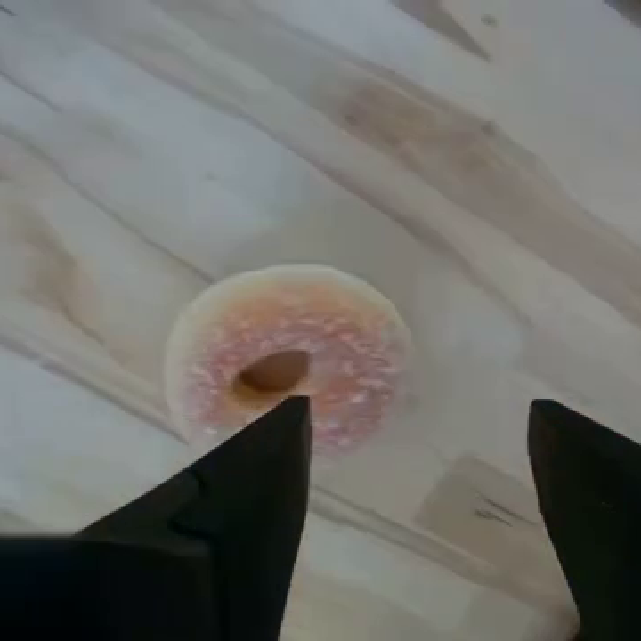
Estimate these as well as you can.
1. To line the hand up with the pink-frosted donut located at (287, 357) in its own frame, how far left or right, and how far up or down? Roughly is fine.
Left 4 cm, down 3 cm.
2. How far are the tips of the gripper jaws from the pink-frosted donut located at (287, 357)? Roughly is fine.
11 cm.
